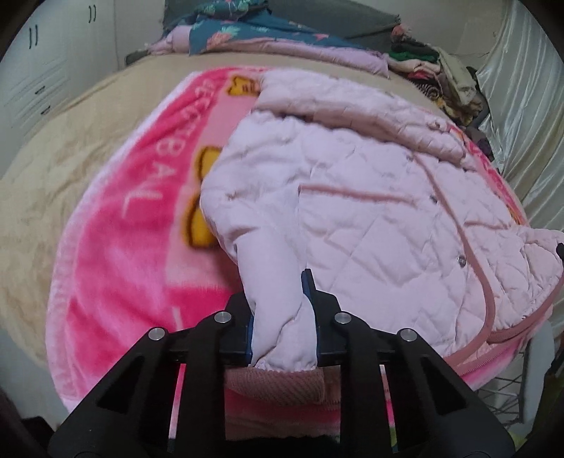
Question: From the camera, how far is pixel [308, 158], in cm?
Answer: 24.7 cm

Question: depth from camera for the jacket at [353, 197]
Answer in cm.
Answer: 21.2 cm

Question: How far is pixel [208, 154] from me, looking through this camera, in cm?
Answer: 26.8 cm

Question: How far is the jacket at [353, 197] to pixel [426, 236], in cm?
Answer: 9.3 cm

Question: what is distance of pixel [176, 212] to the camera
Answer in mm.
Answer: 201 mm

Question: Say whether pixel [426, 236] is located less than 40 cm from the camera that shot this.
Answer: yes

